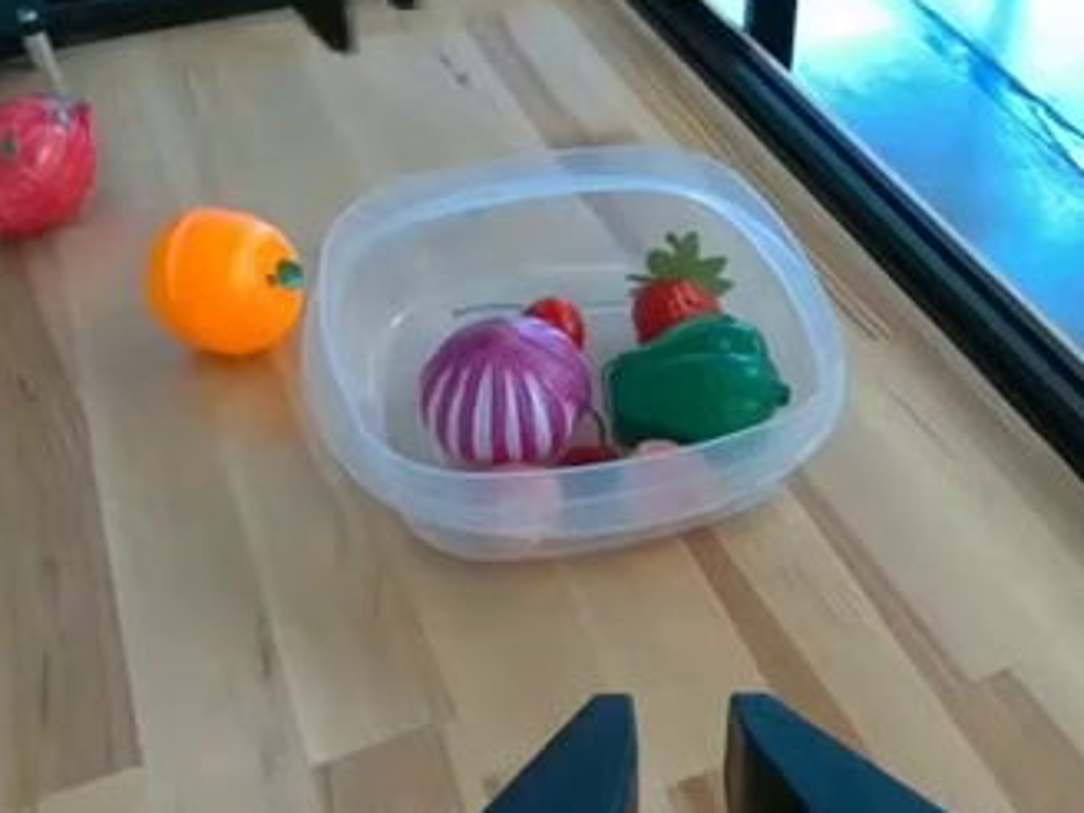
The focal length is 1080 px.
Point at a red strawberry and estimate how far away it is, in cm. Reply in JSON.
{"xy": [685, 282], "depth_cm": 38.2}
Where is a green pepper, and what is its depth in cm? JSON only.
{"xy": [698, 388], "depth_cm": 34.6}
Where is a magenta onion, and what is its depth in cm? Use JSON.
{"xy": [500, 385], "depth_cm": 34.8}
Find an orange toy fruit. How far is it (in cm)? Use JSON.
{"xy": [223, 272], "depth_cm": 38.5}
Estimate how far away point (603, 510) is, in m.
0.330
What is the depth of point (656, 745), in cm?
31.1
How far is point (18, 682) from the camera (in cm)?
32.3
